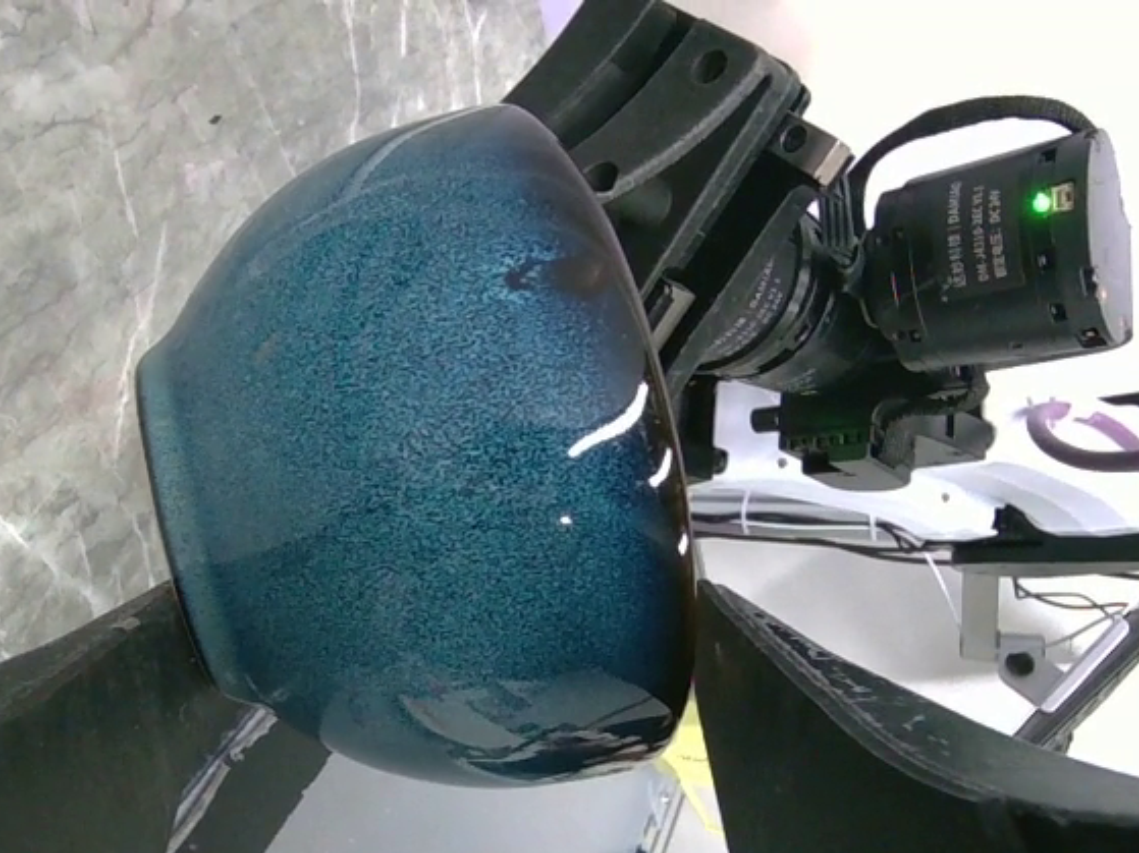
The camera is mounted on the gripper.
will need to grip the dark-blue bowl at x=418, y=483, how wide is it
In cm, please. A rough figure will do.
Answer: That'd be about 7 centimetres.
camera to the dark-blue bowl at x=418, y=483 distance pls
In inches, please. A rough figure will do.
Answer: Somewhere near 4 inches.
